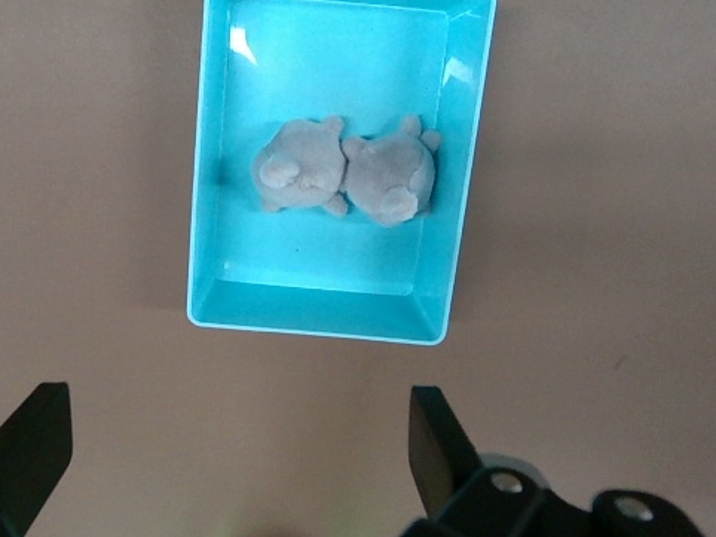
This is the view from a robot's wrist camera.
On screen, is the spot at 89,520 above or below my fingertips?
Below.
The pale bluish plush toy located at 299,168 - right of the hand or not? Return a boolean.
True
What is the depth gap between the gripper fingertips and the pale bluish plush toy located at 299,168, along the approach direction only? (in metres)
0.376 metres.
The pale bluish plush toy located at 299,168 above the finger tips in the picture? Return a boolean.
True.
